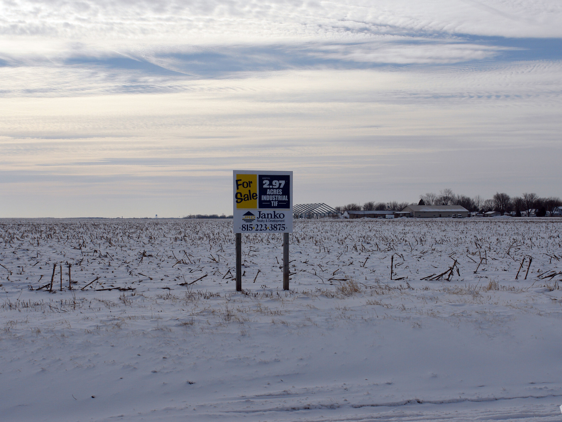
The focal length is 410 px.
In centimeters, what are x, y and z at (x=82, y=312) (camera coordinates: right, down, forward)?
(-402, 206, 821)

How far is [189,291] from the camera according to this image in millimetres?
10669

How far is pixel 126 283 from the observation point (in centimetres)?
1193

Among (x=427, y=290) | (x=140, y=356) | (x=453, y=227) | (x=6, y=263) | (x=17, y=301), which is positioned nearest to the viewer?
(x=140, y=356)

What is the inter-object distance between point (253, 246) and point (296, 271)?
713 centimetres

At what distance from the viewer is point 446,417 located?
16.5 ft

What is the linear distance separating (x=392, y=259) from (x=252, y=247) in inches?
367

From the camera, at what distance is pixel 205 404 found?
5228 millimetres

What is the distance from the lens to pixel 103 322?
7.42 meters

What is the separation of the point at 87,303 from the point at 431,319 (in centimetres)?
734

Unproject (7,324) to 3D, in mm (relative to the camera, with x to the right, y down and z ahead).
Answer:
(-4859, 2026, 7168)

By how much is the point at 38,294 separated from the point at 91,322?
3.93 meters

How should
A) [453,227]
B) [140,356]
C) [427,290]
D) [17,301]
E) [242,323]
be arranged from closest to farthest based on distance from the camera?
1. [140,356]
2. [242,323]
3. [17,301]
4. [427,290]
5. [453,227]

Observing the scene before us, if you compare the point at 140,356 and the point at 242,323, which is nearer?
the point at 140,356

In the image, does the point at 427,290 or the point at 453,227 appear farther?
the point at 453,227

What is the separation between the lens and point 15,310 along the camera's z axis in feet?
27.6

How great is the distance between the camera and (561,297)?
983cm

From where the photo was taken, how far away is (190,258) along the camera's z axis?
17349 millimetres

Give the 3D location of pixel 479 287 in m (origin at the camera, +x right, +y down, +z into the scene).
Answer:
(5.34, 2.08, 11.23)

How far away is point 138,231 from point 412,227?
28.0 metres

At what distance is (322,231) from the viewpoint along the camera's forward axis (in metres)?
36.4

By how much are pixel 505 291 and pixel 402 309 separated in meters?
3.90
